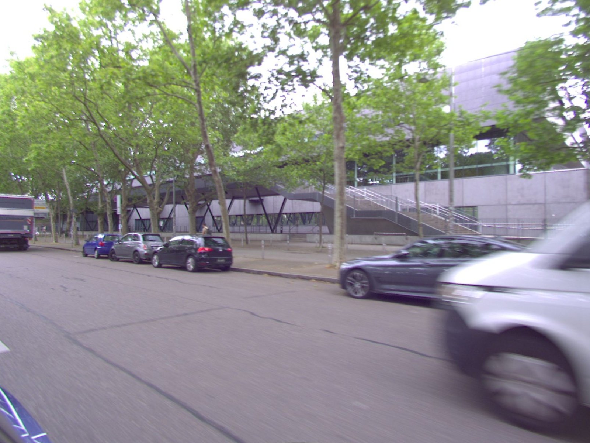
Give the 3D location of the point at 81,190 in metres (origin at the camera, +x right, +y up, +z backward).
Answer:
(-28.39, 4.05, -49.41)

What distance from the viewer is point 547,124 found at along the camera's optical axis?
46.0 ft

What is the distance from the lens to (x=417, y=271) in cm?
747

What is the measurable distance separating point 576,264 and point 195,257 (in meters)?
12.5

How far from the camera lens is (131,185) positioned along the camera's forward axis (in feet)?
144

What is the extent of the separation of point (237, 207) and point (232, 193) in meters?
14.1

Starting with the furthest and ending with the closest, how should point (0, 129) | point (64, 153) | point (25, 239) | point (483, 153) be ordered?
point (483, 153), point (0, 129), point (64, 153), point (25, 239)

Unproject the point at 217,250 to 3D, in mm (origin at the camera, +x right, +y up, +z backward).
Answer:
(-2915, -1083, -13991)

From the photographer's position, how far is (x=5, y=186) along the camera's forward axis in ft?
139

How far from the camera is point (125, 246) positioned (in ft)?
59.4

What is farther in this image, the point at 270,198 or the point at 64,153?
the point at 270,198

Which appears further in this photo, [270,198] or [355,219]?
[270,198]

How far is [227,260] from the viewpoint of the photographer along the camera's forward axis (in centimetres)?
1423

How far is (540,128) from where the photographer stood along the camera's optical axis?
14076 millimetres

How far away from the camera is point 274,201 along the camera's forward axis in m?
52.5

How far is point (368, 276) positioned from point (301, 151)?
17.9 metres

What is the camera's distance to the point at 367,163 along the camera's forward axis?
2398cm

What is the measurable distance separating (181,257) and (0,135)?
995 inches

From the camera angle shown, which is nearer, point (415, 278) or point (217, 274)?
point (415, 278)

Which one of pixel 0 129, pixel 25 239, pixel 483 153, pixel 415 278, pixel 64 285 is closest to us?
pixel 415 278

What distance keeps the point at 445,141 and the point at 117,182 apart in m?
39.3

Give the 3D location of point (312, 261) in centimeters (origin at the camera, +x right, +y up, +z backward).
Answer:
(80, -176, -1679)

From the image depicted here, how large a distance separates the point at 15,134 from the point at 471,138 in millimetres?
36059
